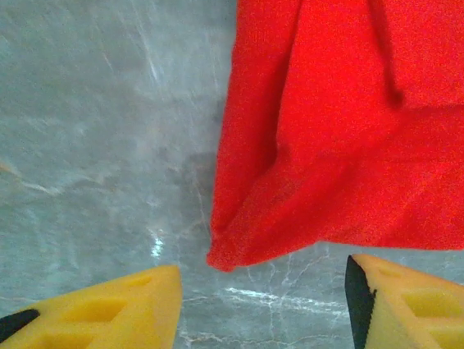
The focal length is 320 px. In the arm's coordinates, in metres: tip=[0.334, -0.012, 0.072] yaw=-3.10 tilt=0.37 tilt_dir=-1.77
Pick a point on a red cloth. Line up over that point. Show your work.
Red cloth: at (374, 127)
Spot straight below the gripper: (253, 220)
Offset right in the picture ~ 0.056 m
Offset up in the picture ~ 0.040 m
Picture right, in the arm's axes = (cos(yaw), sin(yaw)) = (cos(-3.10), sin(-3.10)) = (-0.999, -0.042)
Picture up, in the arm's axes = (-sin(yaw), cos(yaw)) = (0.042, -0.999)
Move = offset right * picture right + offset up * picture up = 0.056 * (-0.999, -0.042) + 0.040 * (0.042, -0.999) = (-0.054, -0.042) m
Target = tip + move = (0.334, -0.012) + (-0.054, -0.042) = (0.280, -0.054) m
Length of the move = sqrt((-0.054)**2 + (-0.042)**2) = 0.068 m
Lined up before moving (within 0.02 m)? 0.068 >= 0.02, so no
